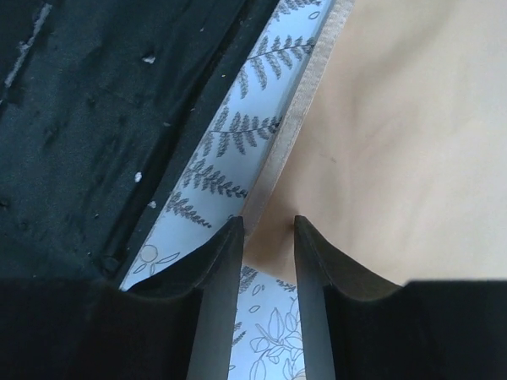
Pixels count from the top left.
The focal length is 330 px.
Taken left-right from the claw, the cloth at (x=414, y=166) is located 72 mm to the right.
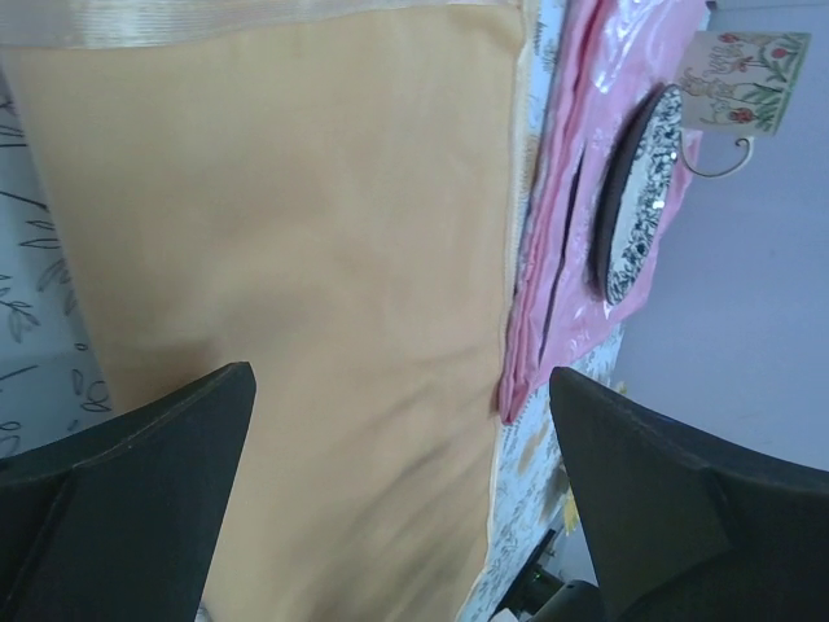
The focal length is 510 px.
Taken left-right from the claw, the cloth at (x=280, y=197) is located 38 mm to the left.
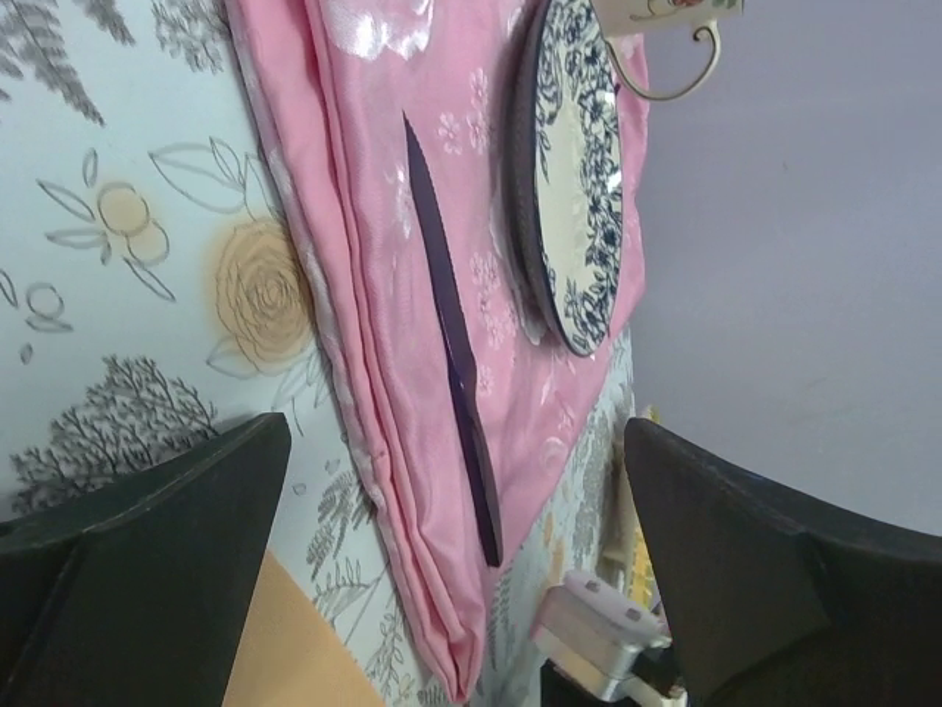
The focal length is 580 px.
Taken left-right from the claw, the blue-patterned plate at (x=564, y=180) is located 67 mm to the right.
